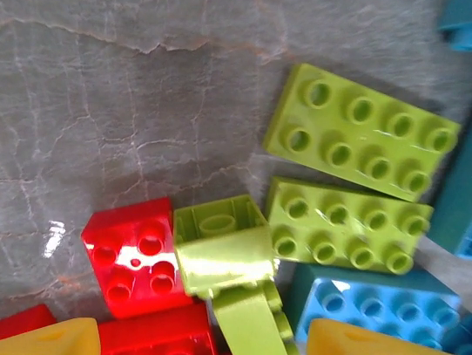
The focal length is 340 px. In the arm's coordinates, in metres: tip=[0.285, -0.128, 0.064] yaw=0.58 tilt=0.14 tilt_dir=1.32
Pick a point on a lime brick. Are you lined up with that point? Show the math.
Lime brick: pixel (334, 126)
Going straight down, the gripper lands at: (195, 288)
Error right in the picture ≈ 0.052 m
Error up in the picture ≈ 0.048 m
Picture right, in the arm's axes = (cos(yaw), sin(yaw)) = (cos(0.58), sin(0.58)) = (0.836, 0.548)
Picture up, in the arm's axes = (-sin(yaw), cos(yaw)) = (-0.548, 0.836)
Move = error right · picture right + error up · picture up = 0.052 · (0.836, 0.548) + 0.048 · (-0.548, 0.836) = (0.017, 0.069) m
Goal = tip + move = (0.285, -0.128) + (0.017, 0.069) = (0.302, -0.059) m
Length of the move = √(0.017² + 0.069²) = 0.071 m
Lined up (within 0.02 m)? 0.071 ≥ 0.02, so no
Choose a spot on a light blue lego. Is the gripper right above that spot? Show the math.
Light blue lego: pixel (412, 307)
Going straight down, the gripper lands at: (195, 288)
Error right in the picture ≈ 0.088 m
Error up in the picture ≈ -0.023 m
Picture right, in the arm's axes = (cos(yaw), sin(yaw)) = (cos(0.58), sin(0.58)) = (0.836, 0.548)
Picture up, in the arm's axes = (-sin(yaw), cos(yaw)) = (-0.548, 0.836)
Move = error right · picture right + error up · picture up = 0.088 · (0.836, 0.548) + (-0.023) · (-0.548, 0.836) = (0.086, 0.029) m
Goal = tip + move = (0.285, -0.128) + (0.086, 0.029) = (0.371, -0.099) m
Length of the move = √(0.086² + 0.029²) = 0.091 m
Lined up (within 0.02 m)? 0.091 ≥ 0.02, so no
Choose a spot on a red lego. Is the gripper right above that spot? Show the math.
Red lego: pixel (127, 241)
Going straight down, the gripper lands at: (195, 288)
Error right in the picture ≈ -0.023 m
Error up in the picture ≈ 0.013 m
Picture right, in the arm's axes = (cos(yaw), sin(yaw)) = (cos(0.58), sin(0.58)) = (0.836, 0.548)
Picture up, in the arm's axes = (-sin(yaw), cos(yaw)) = (-0.548, 0.836)
Move = error right · picture right + error up · picture up = -0.023 · (0.836, 0.548) + 0.013 · (-0.548, 0.836) = (-0.026, -0.002) m
Goal = tip + move = (0.285, -0.128) + (-0.026, -0.002) = (0.259, -0.130) m
Length of the move = √((-0.026)² + (-0.002)²) = 0.026 m
Lined up (within 0.02 m)? 0.026 ≥ 0.02, so no
